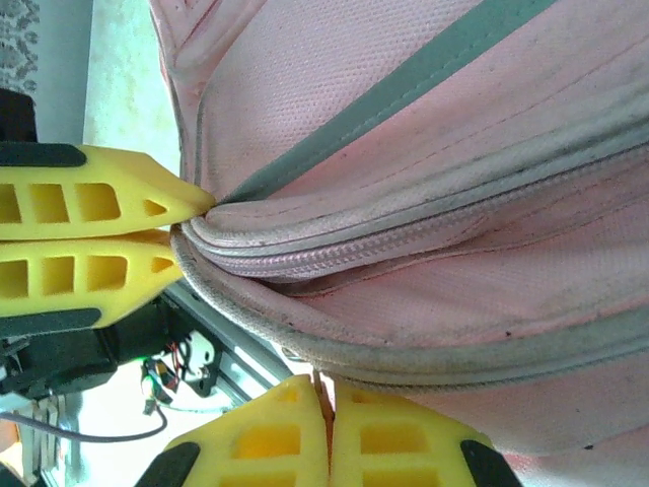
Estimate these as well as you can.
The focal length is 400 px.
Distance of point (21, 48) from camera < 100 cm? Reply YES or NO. YES
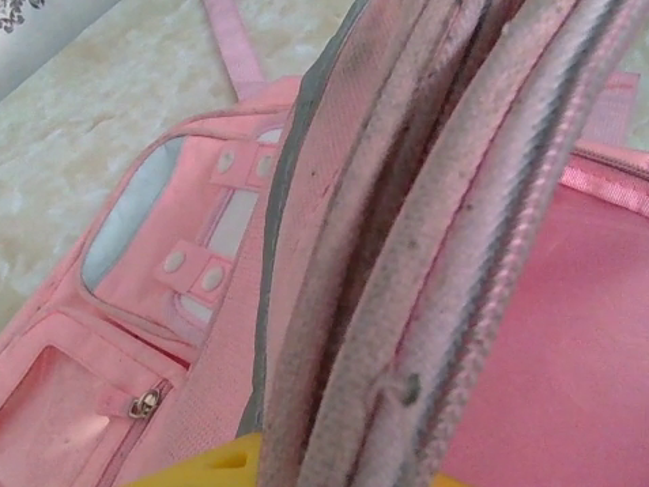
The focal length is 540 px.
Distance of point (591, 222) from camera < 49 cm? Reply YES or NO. YES
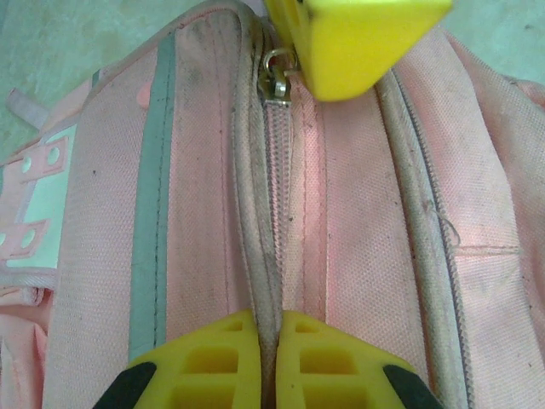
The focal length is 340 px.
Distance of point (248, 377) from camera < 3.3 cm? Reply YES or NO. NO
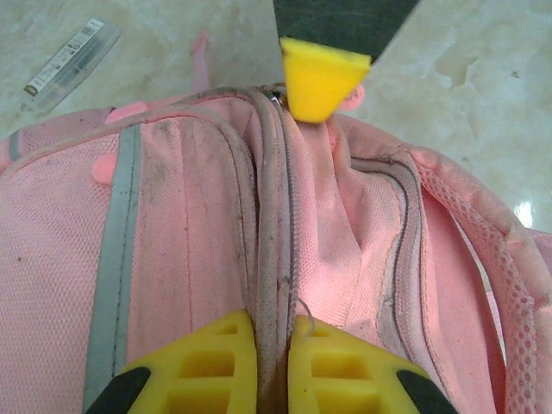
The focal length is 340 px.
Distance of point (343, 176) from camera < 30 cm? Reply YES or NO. YES
